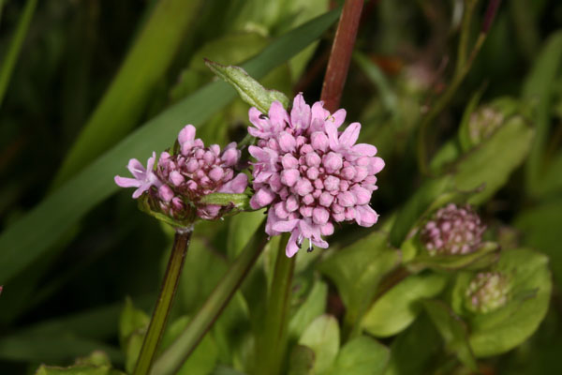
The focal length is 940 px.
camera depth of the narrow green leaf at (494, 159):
16.1 cm.
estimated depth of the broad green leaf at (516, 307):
14.2 cm.
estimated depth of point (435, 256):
13.9 cm.
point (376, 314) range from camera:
14.5 cm.
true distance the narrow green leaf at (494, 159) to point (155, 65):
6.1 cm.
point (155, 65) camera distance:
16.6 cm.
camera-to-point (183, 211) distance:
11.0 cm.
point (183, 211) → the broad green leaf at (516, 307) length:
5.9 cm.
